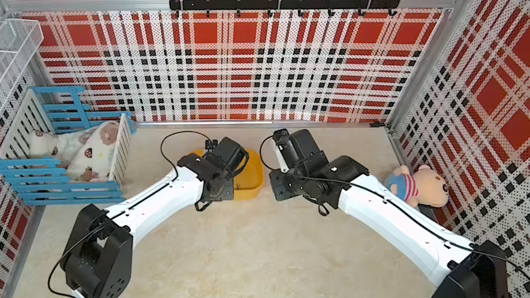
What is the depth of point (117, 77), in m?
1.150
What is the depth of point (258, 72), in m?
1.138
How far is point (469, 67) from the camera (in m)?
0.913
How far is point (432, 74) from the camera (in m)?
1.067
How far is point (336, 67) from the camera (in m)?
1.120
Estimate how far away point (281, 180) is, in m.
0.748
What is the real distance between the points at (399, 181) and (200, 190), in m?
0.666
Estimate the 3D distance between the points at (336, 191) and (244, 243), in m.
0.446
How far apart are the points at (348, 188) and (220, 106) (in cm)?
77.7
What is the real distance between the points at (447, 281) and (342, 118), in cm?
91.8
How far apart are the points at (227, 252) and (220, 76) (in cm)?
56.9
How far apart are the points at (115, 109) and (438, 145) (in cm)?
106.1
